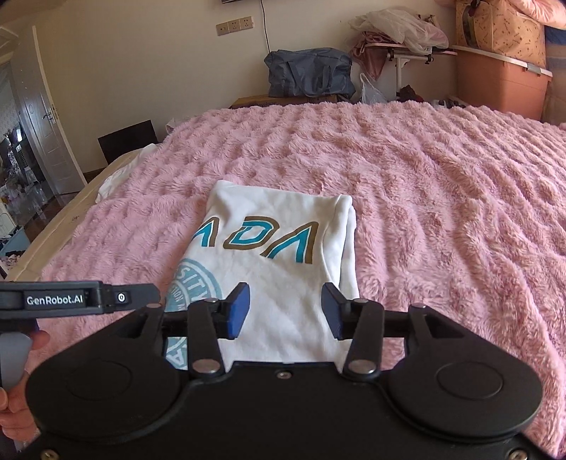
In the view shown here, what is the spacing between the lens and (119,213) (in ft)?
1.644

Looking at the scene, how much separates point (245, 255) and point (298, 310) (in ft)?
0.367

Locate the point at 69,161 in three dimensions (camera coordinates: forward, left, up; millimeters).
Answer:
(2007, 2230, 700)

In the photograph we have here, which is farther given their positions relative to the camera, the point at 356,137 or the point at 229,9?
the point at 229,9

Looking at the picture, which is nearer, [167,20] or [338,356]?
[338,356]

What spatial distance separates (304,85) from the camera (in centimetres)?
137.7

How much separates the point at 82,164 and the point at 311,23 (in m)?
2.574

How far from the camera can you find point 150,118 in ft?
6.031

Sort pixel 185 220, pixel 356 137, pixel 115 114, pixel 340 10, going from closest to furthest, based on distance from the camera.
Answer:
pixel 185 220 → pixel 356 137 → pixel 340 10 → pixel 115 114

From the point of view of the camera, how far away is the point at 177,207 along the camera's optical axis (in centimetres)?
48.4

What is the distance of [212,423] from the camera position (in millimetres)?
40

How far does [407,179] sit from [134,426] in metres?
0.494

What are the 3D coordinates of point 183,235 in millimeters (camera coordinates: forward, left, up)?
(421, 167, -11)

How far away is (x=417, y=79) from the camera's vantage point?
1.308 m

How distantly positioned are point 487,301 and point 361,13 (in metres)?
1.718

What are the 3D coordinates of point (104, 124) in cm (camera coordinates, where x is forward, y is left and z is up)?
(188.1, 164.3, 96.8)

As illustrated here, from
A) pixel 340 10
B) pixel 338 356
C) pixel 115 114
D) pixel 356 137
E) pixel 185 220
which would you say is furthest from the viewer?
pixel 115 114

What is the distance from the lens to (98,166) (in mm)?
2167

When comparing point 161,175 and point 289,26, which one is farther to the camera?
point 289,26

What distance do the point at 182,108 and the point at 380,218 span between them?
190.2cm

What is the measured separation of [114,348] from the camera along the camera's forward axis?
2.16 inches

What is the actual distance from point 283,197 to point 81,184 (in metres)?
2.782

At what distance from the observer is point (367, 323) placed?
0.251ft
